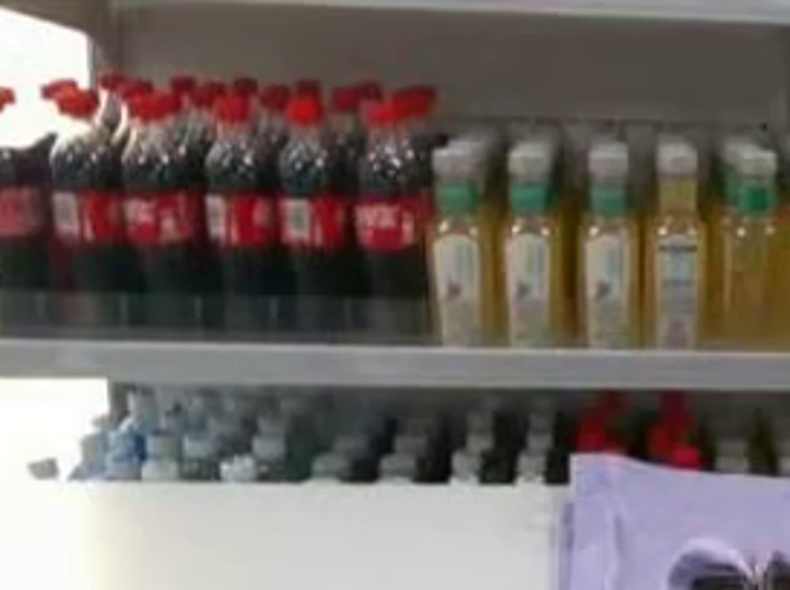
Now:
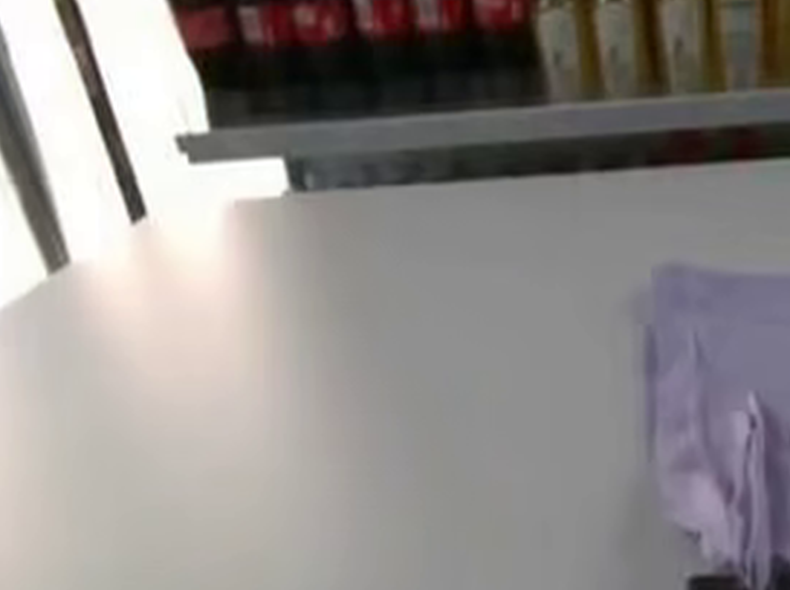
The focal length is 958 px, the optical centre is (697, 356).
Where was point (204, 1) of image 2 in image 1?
[8, 181]
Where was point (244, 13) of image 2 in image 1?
[60, 199]
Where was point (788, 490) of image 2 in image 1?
out of view
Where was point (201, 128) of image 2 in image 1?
out of view
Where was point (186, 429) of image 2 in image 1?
out of view
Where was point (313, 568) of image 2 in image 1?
out of view
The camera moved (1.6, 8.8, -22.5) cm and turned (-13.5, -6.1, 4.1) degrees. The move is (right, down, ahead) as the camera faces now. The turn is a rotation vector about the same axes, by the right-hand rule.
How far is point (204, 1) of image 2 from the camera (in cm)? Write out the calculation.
In image 1: (8, 181)
Lens distortion: too large to triangulate
Depth by eye ~ 111.2 cm
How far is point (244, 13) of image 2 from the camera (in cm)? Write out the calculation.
In image 1: (60, 199)
Lens distortion: small
Without the rotation = (60, 199) rotated by (13.5, 6.1, -4.1) degrees = (148, 16)
Disparity in x = 148 - 244 = -96 px
Pixels from centre = 148 - 697 = -549 px
Depth = (focal length * move right - pixels from centre * move ahead) / disparity = (958 * 1.6 - (-549) * (-22.5)) / (-96) = (1532.8 - 12352.5) / (-96) = -10819.7 / (-96) = 112.7 cm
